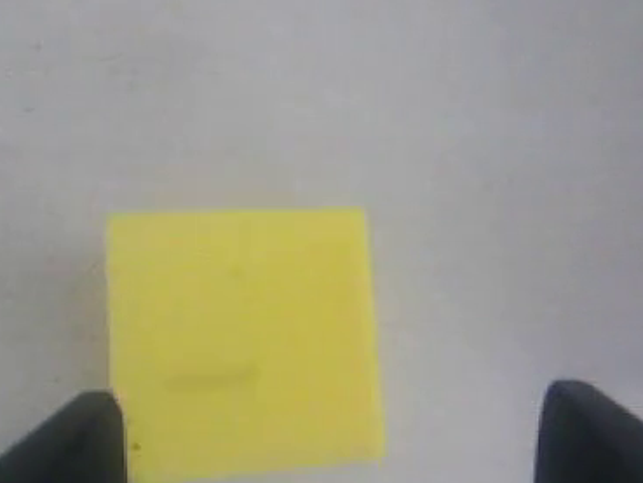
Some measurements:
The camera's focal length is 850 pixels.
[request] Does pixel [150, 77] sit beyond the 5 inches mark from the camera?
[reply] yes
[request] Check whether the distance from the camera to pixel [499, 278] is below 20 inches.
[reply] yes
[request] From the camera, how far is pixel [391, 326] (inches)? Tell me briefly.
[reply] Around 9.9 inches.
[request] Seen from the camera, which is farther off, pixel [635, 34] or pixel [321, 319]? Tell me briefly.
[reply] Probably pixel [635, 34].
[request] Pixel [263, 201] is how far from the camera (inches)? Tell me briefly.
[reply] Approximately 9.9 inches.
